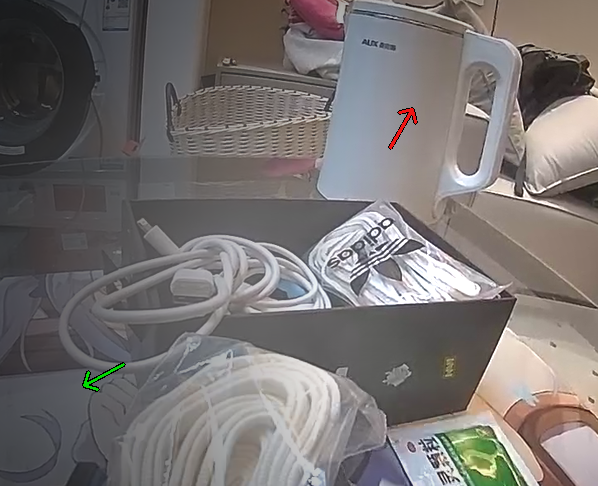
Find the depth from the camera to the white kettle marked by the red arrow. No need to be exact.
roughly 49 cm
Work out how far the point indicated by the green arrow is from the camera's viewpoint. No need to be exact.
roughly 23 cm
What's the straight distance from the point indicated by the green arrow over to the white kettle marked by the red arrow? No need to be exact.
roughly 39 cm
